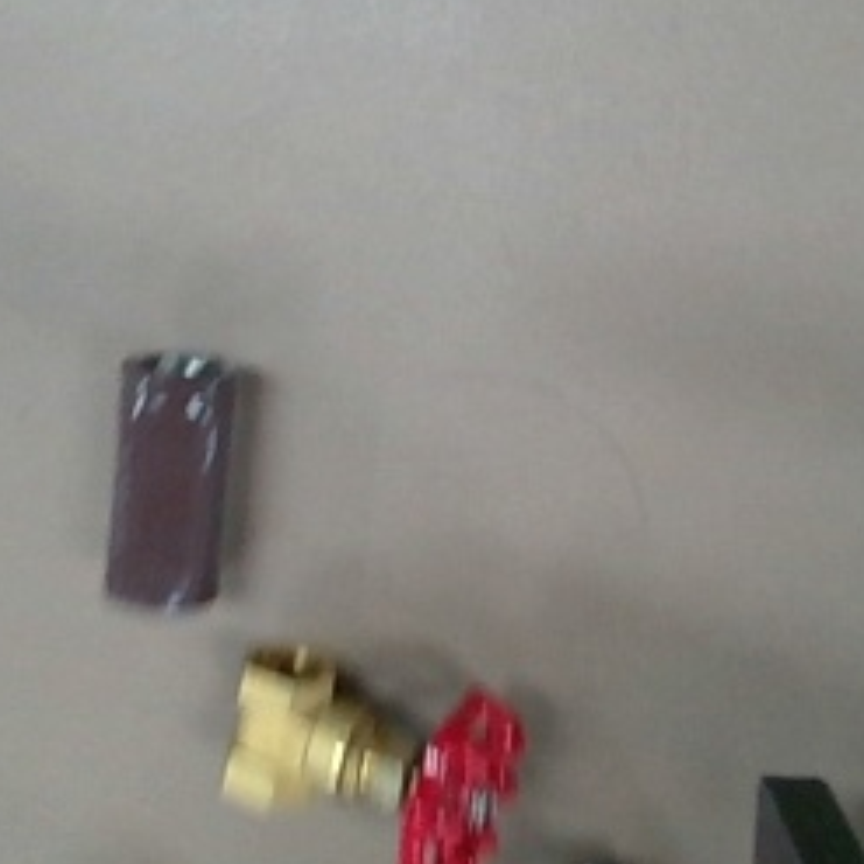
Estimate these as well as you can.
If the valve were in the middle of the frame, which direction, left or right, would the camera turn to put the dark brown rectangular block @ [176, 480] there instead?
Left
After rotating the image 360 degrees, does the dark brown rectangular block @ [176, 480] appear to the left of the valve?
Yes
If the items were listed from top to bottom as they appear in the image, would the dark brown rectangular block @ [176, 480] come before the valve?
Yes
